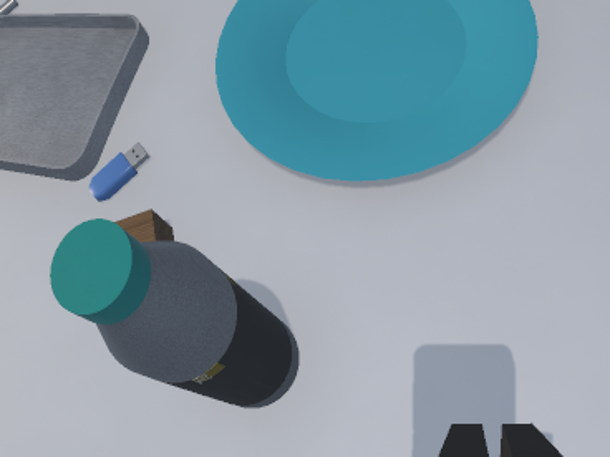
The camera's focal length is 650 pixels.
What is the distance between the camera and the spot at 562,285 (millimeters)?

The spot at 562,285 sits about 309 mm away.

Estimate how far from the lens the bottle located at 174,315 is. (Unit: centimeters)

Roughly 21.1 cm.

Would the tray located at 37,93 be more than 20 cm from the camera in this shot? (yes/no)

yes

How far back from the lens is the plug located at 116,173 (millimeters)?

Around 387 mm.

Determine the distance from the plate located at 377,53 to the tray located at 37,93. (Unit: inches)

~9.7 in

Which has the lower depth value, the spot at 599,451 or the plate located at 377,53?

The spot at 599,451 is the nearer one.

